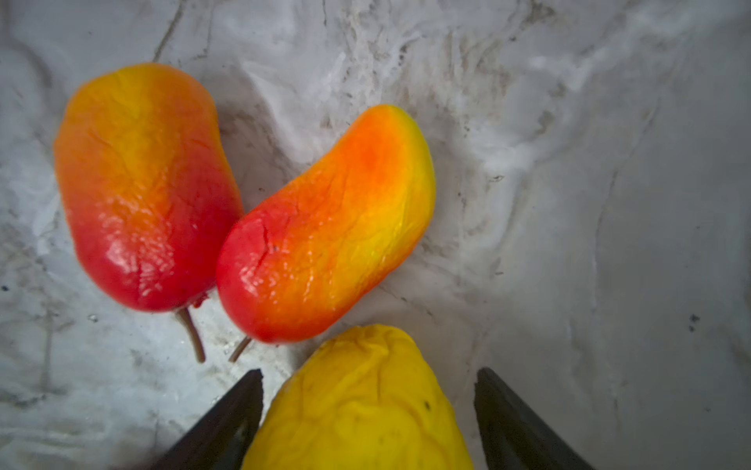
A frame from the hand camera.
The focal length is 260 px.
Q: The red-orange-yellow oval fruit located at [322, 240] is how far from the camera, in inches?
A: 2.8 in.
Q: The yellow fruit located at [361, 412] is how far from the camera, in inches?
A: 2.4 in.
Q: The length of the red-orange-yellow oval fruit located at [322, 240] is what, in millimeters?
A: 76 mm.
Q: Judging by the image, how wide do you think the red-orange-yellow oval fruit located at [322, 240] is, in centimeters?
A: 3.8 cm.
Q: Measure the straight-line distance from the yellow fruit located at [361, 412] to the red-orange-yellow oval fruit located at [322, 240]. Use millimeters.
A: 40 mm.
